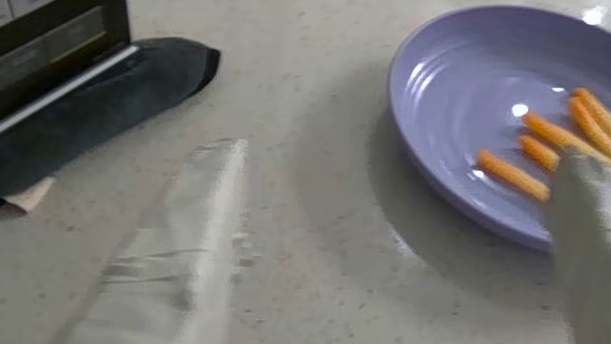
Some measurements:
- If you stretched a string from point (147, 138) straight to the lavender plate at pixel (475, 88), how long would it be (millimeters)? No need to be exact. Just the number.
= 198
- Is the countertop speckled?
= Yes, it is.
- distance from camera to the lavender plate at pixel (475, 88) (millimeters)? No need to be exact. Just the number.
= 412
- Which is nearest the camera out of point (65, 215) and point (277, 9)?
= point (65, 215)
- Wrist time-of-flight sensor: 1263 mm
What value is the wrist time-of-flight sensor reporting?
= 1263 mm
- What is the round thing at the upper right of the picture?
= A purple plate.
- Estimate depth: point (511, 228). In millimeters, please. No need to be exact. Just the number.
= 323
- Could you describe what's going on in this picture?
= A gripper's two blurry fingers reach over a pale speckled counter, one of them near some orange sticks of food on a purple plate, with a dark object at the upper left.
